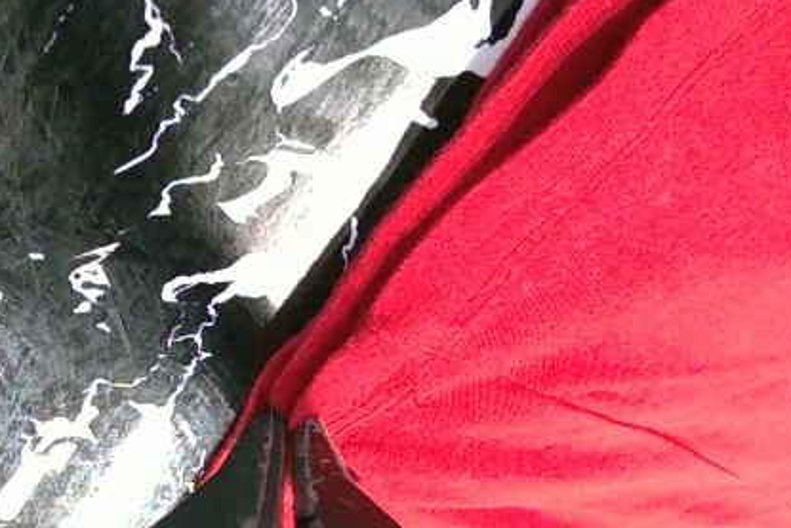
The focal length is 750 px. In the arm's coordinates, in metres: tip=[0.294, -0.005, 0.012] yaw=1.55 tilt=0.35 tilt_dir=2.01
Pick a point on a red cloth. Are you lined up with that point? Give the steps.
Red cloth: at (612, 349)
Where the gripper would land: (288, 427)
Offset right in the picture: about 0.070 m
Offset up in the picture: about 0.008 m
Picture right, in the arm's axes = (cos(yaw), sin(yaw)) = (cos(1.55), sin(1.55)) = (0.021, 1.000)
Picture up, in the arm's axes = (-sin(yaw), cos(yaw)) = (-1.000, 0.021)
Move = offset right * picture right + offset up * picture up = 0.070 * (0.021, 1.000) + 0.008 * (-1.000, 0.021) = (-0.007, 0.070) m
Target = tip + move = (0.294, -0.005) + (-0.007, 0.070) = (0.287, 0.065) m
Length of the move = sqrt((-0.007)^2 + 0.070^2) = 0.070 m
Lined up (within 0.02 m)? 0.070 >= 0.02, so no
